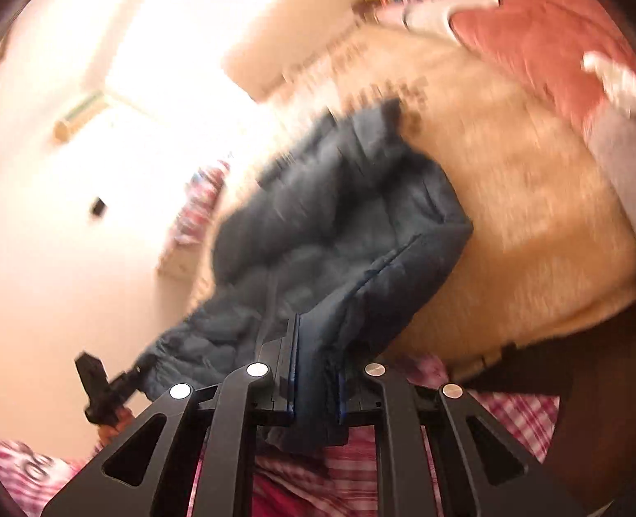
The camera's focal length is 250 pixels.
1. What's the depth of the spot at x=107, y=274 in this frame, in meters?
1.482 m.
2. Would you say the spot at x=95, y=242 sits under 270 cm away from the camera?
Yes.
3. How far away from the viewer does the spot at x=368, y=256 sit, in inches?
10.8 in.
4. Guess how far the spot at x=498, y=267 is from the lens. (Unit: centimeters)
19.0 cm.
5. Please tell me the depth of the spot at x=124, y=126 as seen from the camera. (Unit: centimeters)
188.8 cm.
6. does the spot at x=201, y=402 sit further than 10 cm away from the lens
No.
